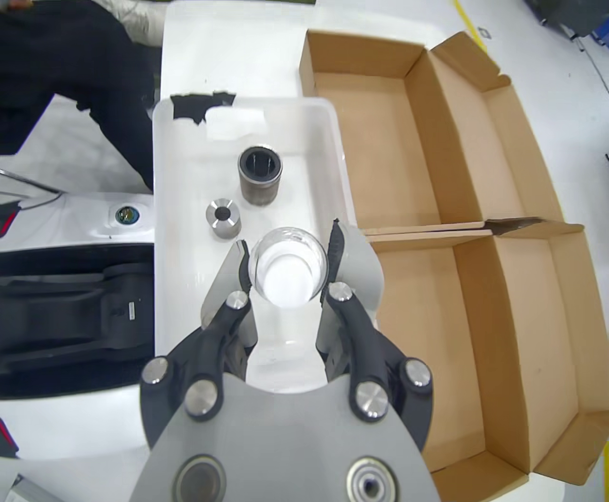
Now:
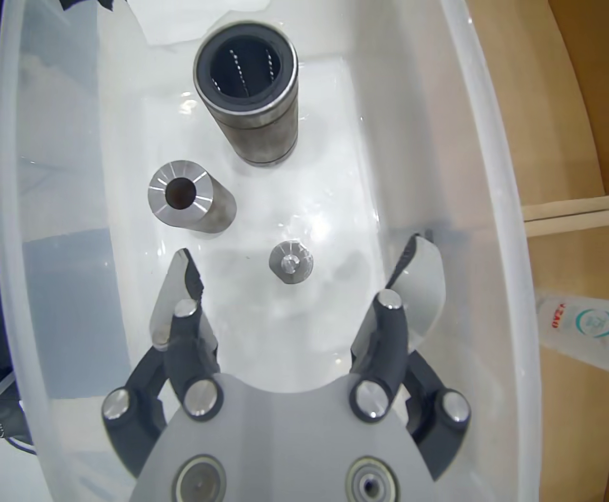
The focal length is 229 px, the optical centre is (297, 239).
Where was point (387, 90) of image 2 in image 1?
[321, 176]
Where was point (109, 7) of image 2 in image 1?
[197, 124]
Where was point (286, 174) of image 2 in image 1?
[270, 211]
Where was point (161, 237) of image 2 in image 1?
[194, 239]
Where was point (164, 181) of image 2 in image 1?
[215, 207]
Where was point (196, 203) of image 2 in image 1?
[229, 220]
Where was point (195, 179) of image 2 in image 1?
[230, 208]
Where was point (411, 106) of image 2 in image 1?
[328, 185]
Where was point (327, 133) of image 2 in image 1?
[293, 192]
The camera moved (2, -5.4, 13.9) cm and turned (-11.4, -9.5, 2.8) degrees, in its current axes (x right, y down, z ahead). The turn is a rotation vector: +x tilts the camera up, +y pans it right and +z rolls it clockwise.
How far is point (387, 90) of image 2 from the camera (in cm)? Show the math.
Match in image 1: (321, 176)
Lens distortion: small
Corrected for the turn = (321, 176) rotated by (11.4, 9.5, -2.8) degrees = (359, 118)
Parallax in x = 359 - 387 = -28 px
Pixels from centre = 359 - 297 = 62 px
Depth = (focal length · move right - pixels from centre · move ahead) / parallax = (229 · 2 - 62 · 13.9) / (-28) = (458 - 861.8) / (-28) = -403.8 / (-28) = 14.4 cm
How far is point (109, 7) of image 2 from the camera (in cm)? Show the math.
Match in image 1: (197, 124)
Lens distortion: too large to triangulate
Depth ≈ 10.9 cm
